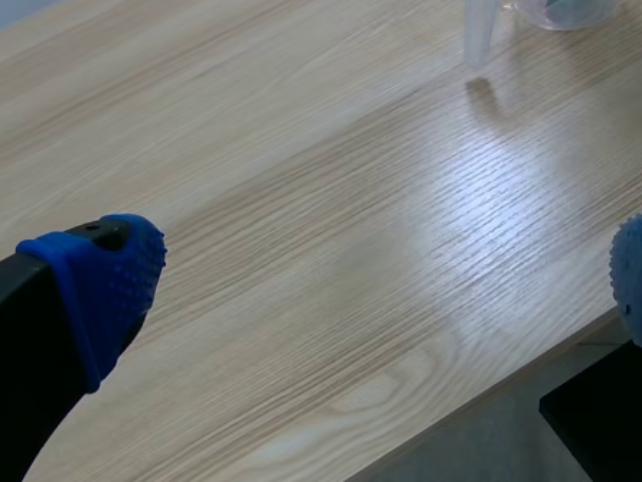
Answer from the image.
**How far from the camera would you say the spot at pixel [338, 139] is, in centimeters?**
Approximately 38.6 cm.

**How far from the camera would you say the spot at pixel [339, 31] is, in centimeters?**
Approximately 45.4 cm.

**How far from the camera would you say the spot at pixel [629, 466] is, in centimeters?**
Approximately 43.5 cm.

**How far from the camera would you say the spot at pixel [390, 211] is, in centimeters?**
Approximately 34.0 cm.

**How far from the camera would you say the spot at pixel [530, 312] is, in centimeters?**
Approximately 28.3 cm.

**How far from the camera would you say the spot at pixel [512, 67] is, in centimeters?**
Approximately 38.0 cm.

